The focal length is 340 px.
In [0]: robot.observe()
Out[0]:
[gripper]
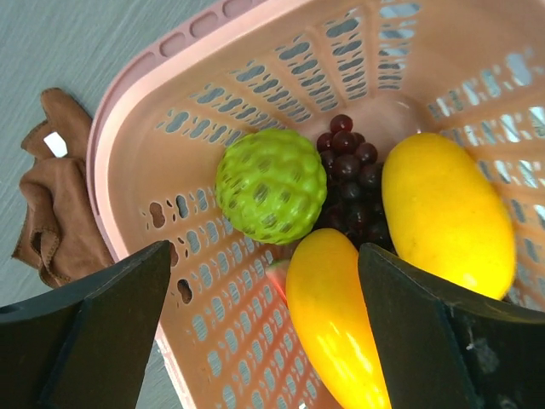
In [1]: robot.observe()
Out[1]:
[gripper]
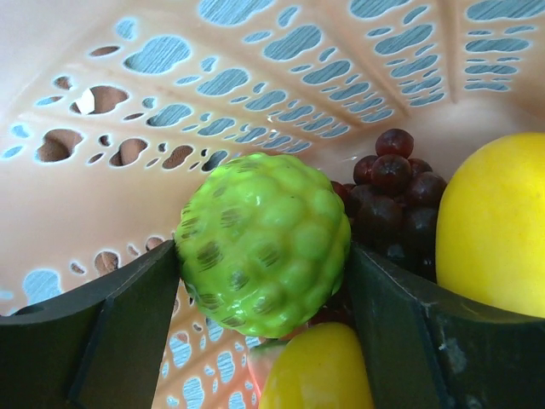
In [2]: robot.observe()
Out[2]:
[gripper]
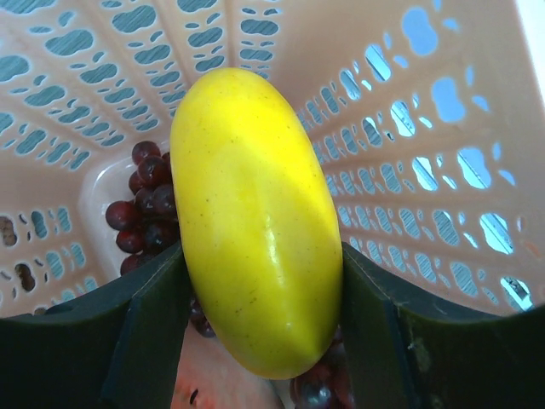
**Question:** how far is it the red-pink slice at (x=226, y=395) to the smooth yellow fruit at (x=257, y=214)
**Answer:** 0.138 m

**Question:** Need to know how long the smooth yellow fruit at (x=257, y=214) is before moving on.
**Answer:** 0.109 m

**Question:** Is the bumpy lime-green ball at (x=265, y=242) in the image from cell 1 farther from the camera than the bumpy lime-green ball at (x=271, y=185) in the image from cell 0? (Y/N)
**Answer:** N

